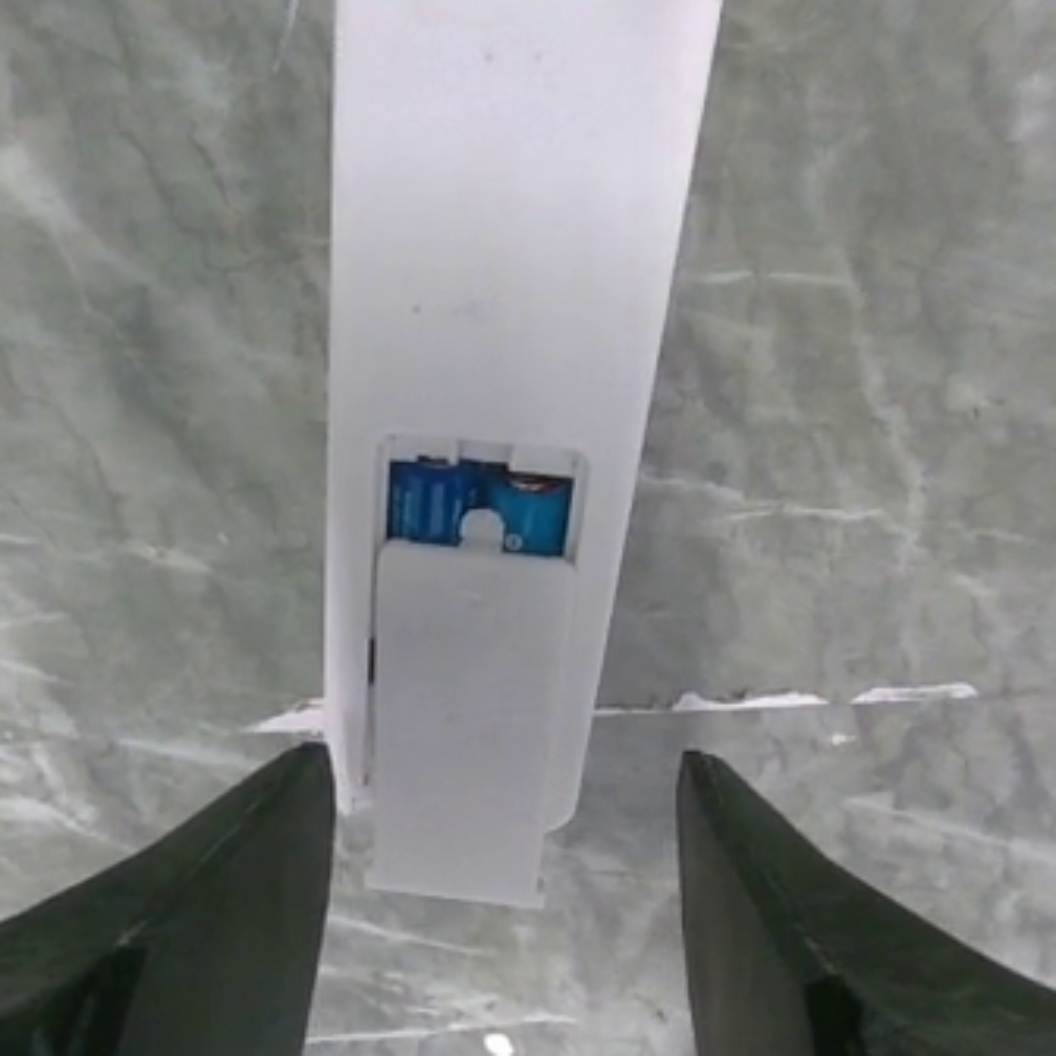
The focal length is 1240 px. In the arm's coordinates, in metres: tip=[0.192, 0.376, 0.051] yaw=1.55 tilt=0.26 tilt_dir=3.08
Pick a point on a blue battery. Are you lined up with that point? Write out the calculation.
Blue battery: pixel (432, 495)
Where the gripper would land: (499, 710)
Offset right in the picture: about -0.008 m
Offset up in the picture: about 0.032 m
Picture right, in the arm's axes = (cos(yaw), sin(yaw)) = (cos(1.55), sin(1.55)) = (0.021, 1.000)
Picture up, in the arm's axes = (-sin(yaw), cos(yaw)) = (-1.000, 0.021)
Move = offset right * picture right + offset up * picture up = -0.008 * (0.021, 1.000) + 0.032 * (-1.000, 0.021) = (-0.032, -0.007) m
New position = tip + move = (0.192, 0.376) + (-0.032, -0.007) = (0.160, 0.369) m
Distance to move = sqrt((-0.032)^2 + (-0.007)^2) = 0.033 m
Lined up (within 0.02 m)? 0.033 >= 0.02, so no
